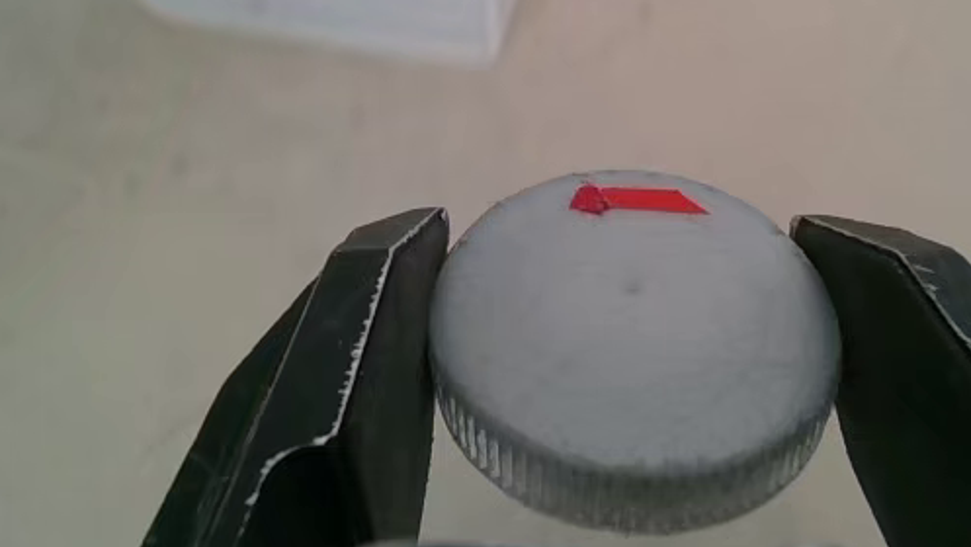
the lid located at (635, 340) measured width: 0.043 metres
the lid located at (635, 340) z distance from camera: 0.079 metres
